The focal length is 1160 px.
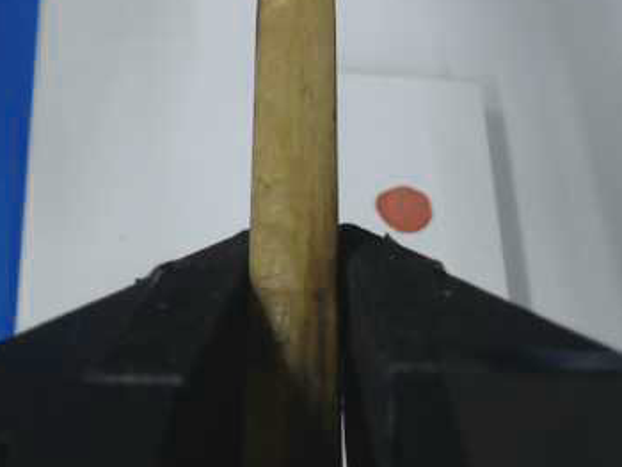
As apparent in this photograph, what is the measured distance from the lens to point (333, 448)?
127mm

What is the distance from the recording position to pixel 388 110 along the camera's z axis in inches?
14.47

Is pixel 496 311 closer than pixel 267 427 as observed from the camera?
Yes

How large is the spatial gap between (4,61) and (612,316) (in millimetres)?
209

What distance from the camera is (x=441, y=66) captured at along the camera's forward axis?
0.390m

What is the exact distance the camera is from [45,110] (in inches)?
14.35

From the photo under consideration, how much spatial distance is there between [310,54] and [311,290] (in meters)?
0.030

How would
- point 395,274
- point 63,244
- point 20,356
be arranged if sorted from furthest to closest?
point 63,244 > point 395,274 > point 20,356

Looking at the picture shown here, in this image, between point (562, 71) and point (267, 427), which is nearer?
point (267, 427)

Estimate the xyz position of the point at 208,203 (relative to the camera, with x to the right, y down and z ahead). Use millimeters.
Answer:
(-31, -9, 356)

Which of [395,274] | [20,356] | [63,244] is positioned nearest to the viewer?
[20,356]

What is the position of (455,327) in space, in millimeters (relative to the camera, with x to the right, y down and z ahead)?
(12, 8, 95)

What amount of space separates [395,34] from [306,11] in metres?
0.255

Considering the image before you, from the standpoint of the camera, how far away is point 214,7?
0.390m

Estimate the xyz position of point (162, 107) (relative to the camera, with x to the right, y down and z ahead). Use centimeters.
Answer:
(-4.8, -4.1, 37.0)

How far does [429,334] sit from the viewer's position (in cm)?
9.3

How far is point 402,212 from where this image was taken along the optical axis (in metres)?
0.349

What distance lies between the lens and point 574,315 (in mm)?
354

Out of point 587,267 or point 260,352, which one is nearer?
point 260,352

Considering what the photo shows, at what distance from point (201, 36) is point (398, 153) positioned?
0.263 feet

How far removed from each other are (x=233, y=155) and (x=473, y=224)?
3.08 inches

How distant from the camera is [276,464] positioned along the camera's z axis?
0.127 meters

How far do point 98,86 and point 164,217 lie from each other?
52 millimetres
